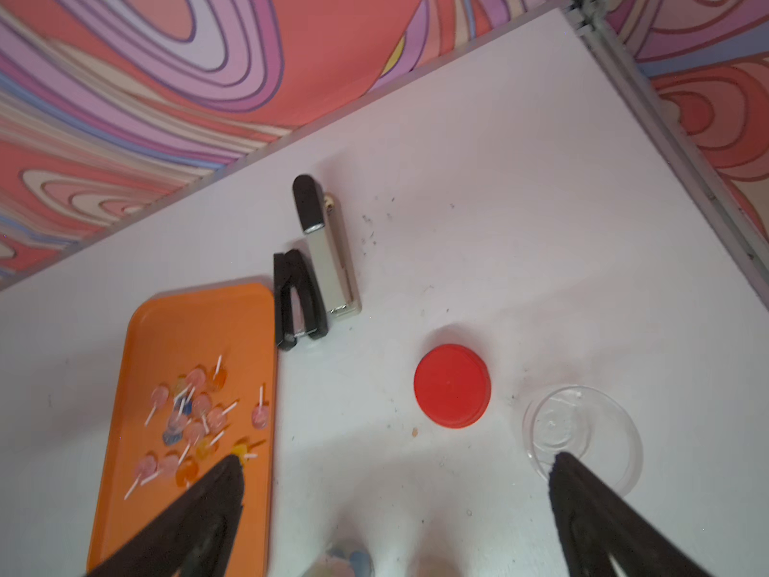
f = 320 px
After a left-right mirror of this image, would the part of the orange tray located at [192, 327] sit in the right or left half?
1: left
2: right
2
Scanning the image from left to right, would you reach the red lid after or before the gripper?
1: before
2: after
2
